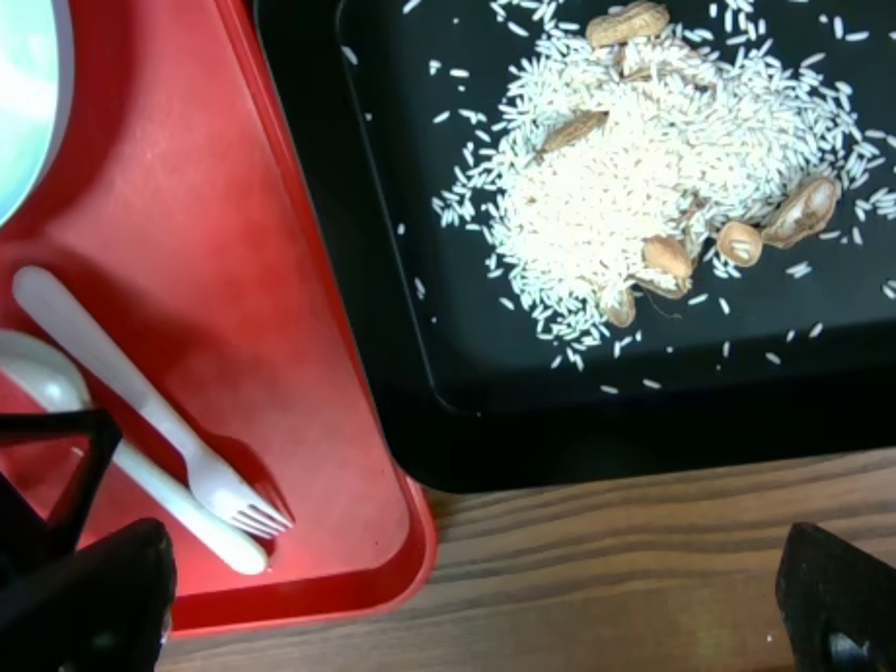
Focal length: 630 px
**Question:** Find the gripper displacement, left-right and up-down in the camera view, that aligns it with the plain brown expanse at (608,575). Use centimeters. Reply in plain English.
**Answer:** 5.9 cm right and 15.2 cm down to line up with the plain brown expanse at (608,575).

**Question:** How far away is the black tray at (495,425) from the hand's fingertips in centimeters? Tell me briefly.
**Answer:** Approximately 16.3 cm.

**Question:** How far in front of the end effector tip, along its axis, is the plain brown expanse at (608,575) in centimeters? Tell me briefly.
**Answer:** Roughly 14.0 cm ahead of the tips.

